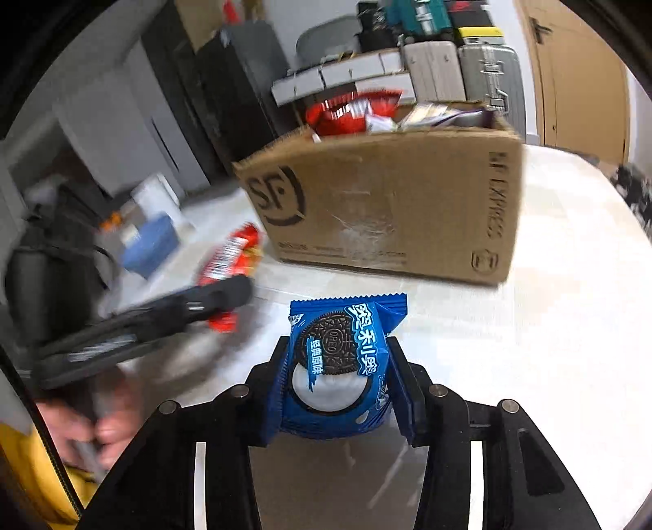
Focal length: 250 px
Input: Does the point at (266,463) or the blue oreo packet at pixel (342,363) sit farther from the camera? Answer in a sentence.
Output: Of the point at (266,463) and the blue oreo packet at pixel (342,363), the one sitting further away is the point at (266,463).
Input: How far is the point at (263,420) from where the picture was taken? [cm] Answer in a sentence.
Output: From where the picture was taken, the point at (263,420) is about 6.8 cm away.
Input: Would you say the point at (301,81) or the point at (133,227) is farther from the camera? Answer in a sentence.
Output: Of the point at (301,81) and the point at (133,227), the camera is farther from the point at (301,81).
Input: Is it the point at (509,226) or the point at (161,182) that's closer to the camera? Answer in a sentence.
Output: Of the point at (509,226) and the point at (161,182), nearest the camera position is the point at (509,226).
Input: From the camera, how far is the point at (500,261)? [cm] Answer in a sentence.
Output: Seen from the camera, the point at (500,261) lies at a depth of 13.0 cm.
